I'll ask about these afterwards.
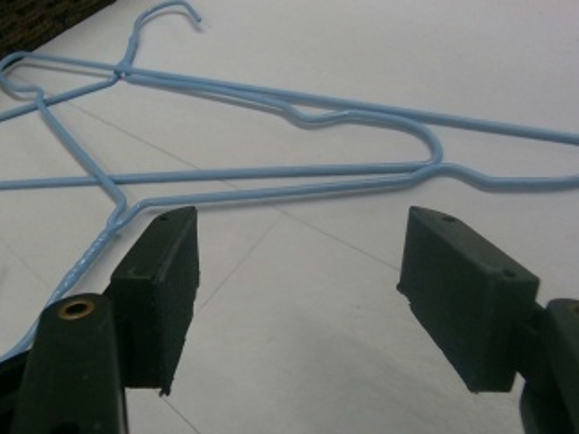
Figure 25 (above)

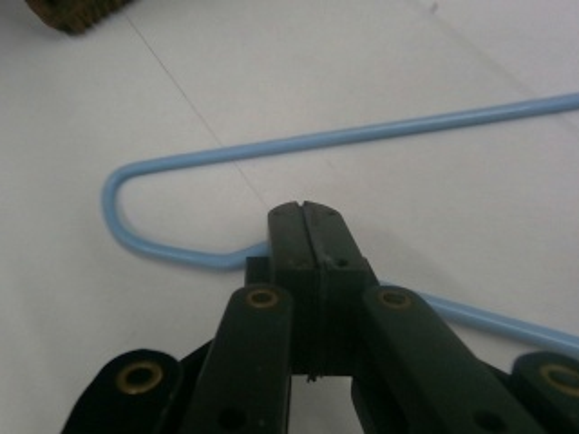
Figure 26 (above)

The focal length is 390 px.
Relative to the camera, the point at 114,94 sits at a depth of 15.2 cm.
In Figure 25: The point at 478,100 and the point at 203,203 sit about 15.5 cm from each other.
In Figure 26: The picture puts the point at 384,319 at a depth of 6.4 cm.
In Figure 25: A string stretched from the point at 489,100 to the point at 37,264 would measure 24.6 cm.
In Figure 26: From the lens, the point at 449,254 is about 11.9 cm away.
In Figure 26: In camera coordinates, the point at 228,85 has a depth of 14.8 cm.
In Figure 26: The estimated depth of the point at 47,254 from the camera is 13.0 cm.
